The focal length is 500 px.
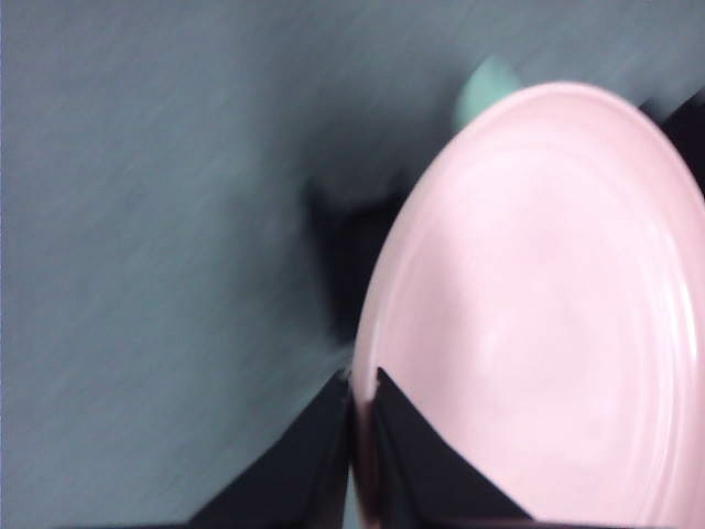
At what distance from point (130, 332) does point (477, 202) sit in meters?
0.373

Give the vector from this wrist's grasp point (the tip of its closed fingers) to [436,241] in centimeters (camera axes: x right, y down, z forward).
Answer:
(2.1, -3.6, 2.1)

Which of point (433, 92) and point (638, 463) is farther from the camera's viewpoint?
point (433, 92)

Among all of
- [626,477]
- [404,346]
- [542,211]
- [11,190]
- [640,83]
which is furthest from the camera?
[640,83]

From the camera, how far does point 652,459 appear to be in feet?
0.663

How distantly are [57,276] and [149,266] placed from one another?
0.259ft

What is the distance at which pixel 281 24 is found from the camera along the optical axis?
1.731ft

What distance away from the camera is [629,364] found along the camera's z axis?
0.203 metres

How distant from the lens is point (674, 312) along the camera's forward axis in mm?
209

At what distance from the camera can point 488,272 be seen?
158 mm

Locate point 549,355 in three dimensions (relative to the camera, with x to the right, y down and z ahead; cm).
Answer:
(6.5, 3.1, 17.4)

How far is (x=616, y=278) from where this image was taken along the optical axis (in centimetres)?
19.8

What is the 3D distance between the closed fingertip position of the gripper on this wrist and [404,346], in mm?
16

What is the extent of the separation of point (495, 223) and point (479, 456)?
7.2 cm

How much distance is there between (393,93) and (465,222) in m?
0.394

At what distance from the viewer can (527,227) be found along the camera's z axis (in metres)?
0.169

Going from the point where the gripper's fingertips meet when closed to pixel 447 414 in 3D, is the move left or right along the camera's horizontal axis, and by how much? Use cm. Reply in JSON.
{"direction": "right", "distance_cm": 2.4}

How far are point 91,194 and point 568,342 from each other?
0.445 metres

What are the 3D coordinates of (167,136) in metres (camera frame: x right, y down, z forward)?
(-0.188, -0.126, 0.489)

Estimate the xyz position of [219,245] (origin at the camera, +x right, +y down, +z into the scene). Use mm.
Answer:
(-129, -18, 459)

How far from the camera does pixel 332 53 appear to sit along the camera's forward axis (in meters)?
0.521

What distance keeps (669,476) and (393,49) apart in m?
0.457

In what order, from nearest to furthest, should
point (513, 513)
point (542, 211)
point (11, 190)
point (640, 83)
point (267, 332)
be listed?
point (513, 513), point (542, 211), point (267, 332), point (11, 190), point (640, 83)

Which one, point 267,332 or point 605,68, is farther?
point 605,68

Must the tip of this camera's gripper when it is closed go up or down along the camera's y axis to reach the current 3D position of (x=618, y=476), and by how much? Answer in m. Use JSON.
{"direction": "down", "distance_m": 0.052}

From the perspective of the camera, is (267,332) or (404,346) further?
(267,332)

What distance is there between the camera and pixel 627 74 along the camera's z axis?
52.4cm
